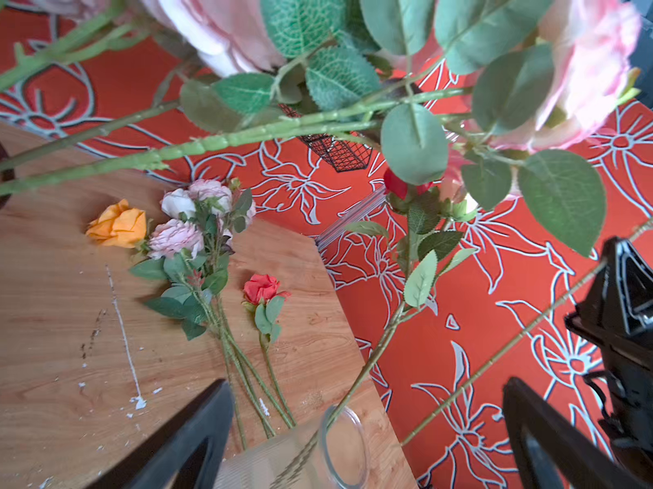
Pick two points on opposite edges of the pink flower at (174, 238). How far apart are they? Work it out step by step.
Actual size: about 5.1 cm
Opposite edges: (173, 218), (176, 253)
Size in the image = sqrt((176 - 173)^2 + (253 - 218)^2) = 35 px
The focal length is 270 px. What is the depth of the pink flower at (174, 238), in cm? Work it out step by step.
Distance = focal length * actual size / size in the image = 270 * 5.1 / 35 = 39.3 cm
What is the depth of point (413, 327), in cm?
80.6
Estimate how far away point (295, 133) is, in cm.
12.6
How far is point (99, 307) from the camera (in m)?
0.328
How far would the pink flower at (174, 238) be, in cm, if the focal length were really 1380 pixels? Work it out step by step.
Distance = focal length * actual size / size in the image = 1380 * 5.1 / 35 = 201.1 cm
